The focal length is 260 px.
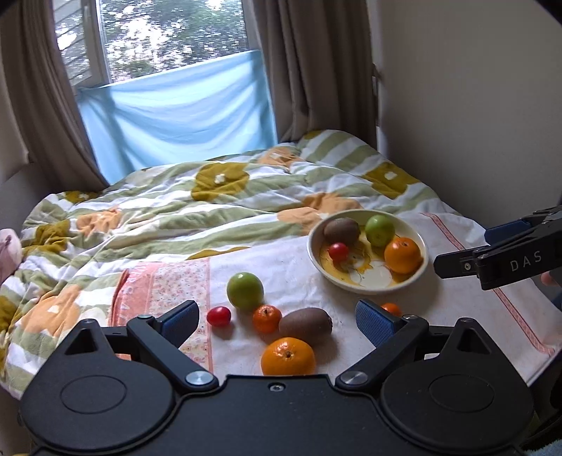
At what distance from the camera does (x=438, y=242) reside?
0.427 meters

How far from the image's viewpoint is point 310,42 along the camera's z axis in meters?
0.992

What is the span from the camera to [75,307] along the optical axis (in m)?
0.632

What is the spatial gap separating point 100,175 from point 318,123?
1321 mm

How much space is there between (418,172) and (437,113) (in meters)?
0.347

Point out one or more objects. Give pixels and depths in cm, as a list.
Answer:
- kiwi (305,322): 30.5 cm
- small tangerine (266,317): 32.5 cm
- cherry tomato (218,315): 34.4 cm
- green apple (244,290): 34.9 cm
- cream bowl (419,239): 39.4 cm

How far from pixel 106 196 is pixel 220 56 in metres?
1.016

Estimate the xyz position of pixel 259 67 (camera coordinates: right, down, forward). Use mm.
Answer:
(-104, -1017, 1257)

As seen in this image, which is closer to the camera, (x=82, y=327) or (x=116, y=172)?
(x=82, y=327)

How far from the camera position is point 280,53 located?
1.038 m

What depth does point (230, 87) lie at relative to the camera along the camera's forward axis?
131.7cm

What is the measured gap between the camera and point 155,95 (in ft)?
4.038

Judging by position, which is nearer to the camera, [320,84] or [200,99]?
[320,84]

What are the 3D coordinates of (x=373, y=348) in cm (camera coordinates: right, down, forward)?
(12.2, 13.2, 29.7)

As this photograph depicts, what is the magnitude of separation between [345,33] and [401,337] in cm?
152.2

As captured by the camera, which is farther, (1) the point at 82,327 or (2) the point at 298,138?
(2) the point at 298,138

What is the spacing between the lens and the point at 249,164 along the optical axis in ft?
3.456

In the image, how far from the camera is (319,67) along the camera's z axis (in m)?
1.084
